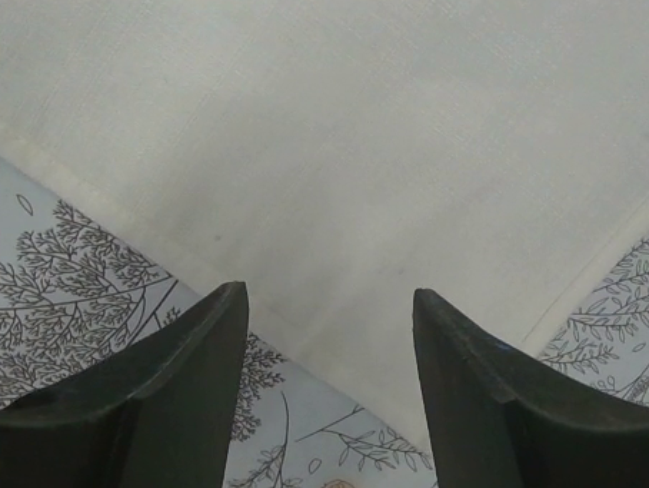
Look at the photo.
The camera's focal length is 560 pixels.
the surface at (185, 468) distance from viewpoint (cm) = 9.2
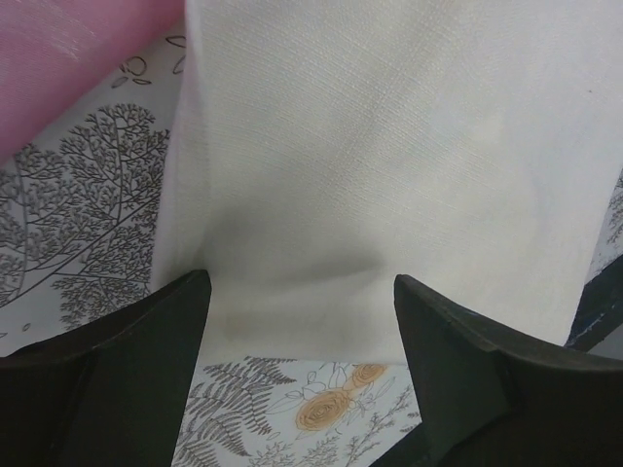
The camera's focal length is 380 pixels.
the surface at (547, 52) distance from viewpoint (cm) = 15.4
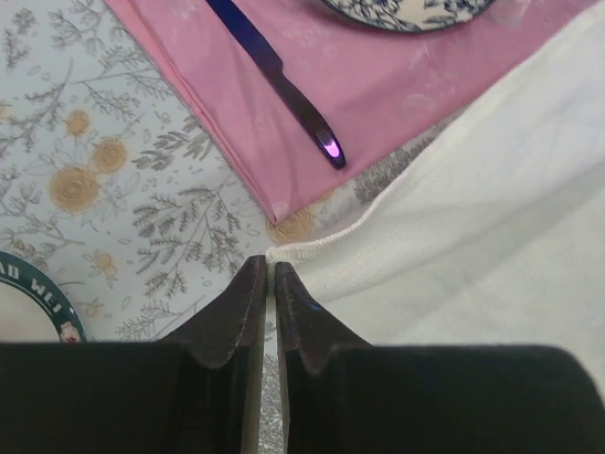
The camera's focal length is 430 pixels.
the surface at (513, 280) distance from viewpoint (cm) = 37.6
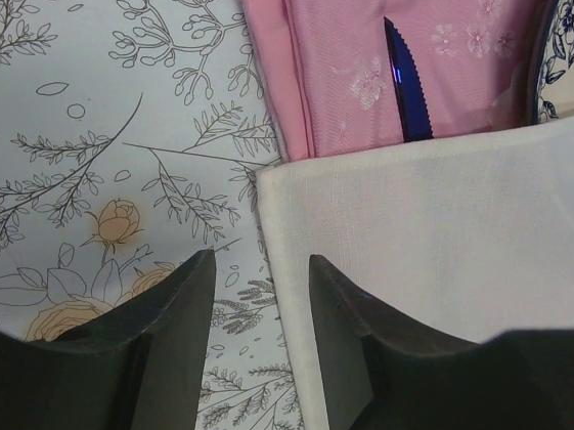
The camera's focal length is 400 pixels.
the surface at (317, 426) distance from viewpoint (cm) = 23.7
